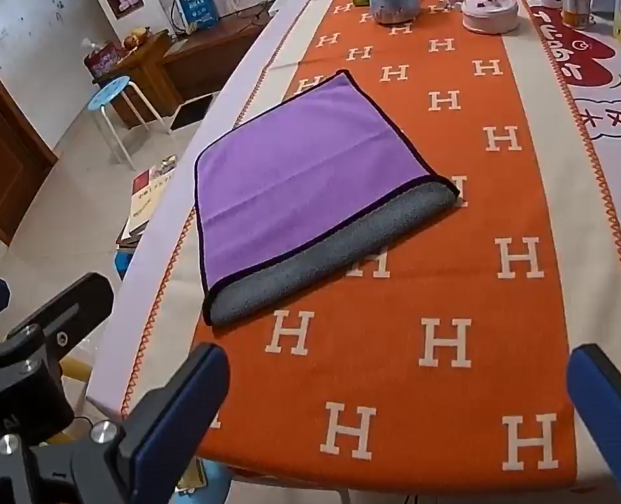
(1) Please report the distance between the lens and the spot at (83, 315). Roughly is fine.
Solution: 13 cm
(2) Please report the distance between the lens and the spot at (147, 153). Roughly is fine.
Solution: 234 cm
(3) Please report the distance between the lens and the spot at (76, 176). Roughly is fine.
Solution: 262 cm
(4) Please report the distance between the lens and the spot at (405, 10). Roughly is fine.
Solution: 67 cm
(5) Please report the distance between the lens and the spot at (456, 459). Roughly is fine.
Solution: 27 cm
